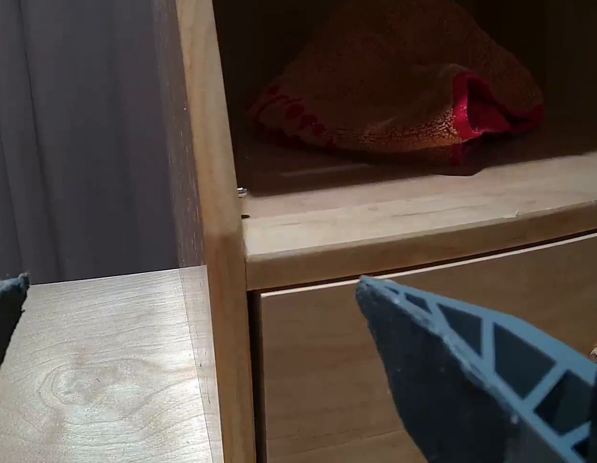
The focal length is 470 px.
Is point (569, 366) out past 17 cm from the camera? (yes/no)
no
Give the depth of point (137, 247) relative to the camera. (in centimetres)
It's about 105.1 cm away.
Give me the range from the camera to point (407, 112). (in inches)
Its depth is about 10.5 in.
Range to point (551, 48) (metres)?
Point (551, 48) sits about 0.473 m away.
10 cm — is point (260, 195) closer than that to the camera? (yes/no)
no
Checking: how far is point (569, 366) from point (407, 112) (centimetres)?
My estimate is 21.3 cm.
